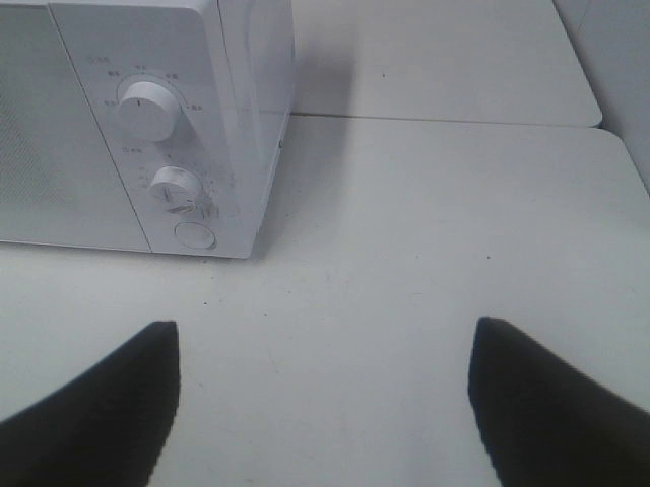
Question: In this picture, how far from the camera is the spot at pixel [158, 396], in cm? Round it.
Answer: 10 centimeters

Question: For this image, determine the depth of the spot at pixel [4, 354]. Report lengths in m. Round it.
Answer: 0.42 meters

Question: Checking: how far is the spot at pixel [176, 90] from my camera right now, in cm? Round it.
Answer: 33 centimeters

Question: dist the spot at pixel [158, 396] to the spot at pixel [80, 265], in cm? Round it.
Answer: 42 centimeters

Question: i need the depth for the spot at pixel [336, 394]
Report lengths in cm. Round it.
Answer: 39 centimeters

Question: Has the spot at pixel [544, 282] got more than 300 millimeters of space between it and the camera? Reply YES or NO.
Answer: YES

